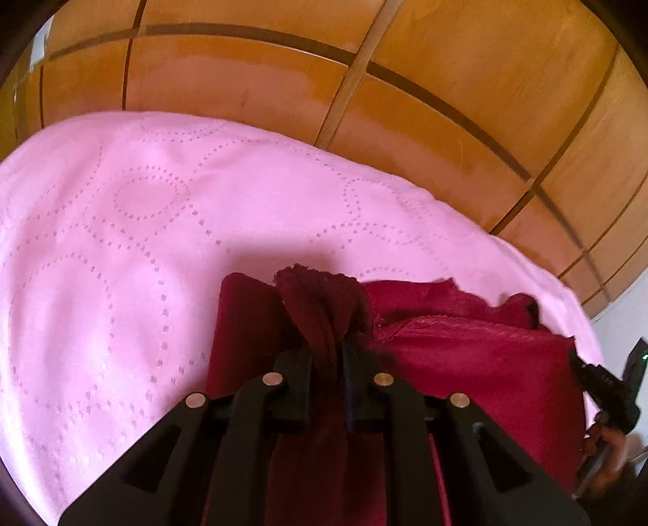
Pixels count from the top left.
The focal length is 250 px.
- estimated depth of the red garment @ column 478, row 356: 15 centimeters
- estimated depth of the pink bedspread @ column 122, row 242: 13 centimeters
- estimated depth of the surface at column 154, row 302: 12 centimeters
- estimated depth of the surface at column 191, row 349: 12 centimeters
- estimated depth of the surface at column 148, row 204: 15 centimeters
